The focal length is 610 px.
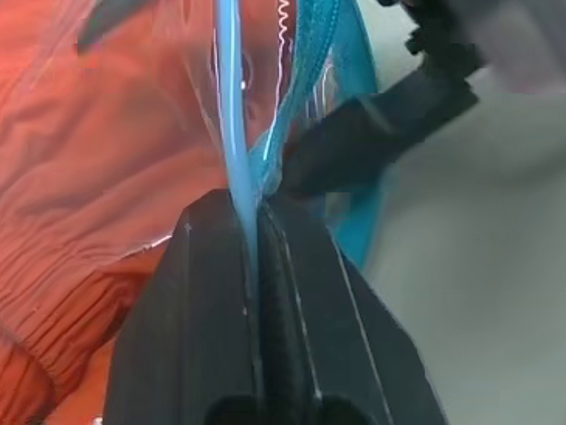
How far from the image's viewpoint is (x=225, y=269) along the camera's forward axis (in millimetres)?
70

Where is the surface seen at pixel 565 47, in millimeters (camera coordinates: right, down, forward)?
(41, -24, 92)

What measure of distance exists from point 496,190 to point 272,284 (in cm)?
12.5

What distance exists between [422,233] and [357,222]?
18mm

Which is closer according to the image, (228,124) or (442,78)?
(228,124)

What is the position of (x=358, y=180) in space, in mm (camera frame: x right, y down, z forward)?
(19, -9, 164)

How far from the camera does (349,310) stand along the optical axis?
0.226ft

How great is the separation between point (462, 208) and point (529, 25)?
0.086 metres

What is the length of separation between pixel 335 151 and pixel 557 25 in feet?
0.232

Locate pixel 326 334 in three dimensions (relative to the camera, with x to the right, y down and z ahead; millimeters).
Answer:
(4, 13, 66)

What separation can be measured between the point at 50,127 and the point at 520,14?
11.8 centimetres

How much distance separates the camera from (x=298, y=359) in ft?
0.214

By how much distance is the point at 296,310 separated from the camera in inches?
2.67

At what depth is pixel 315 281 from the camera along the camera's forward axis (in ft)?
0.232

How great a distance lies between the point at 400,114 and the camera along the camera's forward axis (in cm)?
15.3

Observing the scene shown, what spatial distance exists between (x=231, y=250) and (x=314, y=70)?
2.06 inches

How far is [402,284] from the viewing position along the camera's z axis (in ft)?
0.554

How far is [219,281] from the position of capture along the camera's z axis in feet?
0.223

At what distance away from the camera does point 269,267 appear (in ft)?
0.246
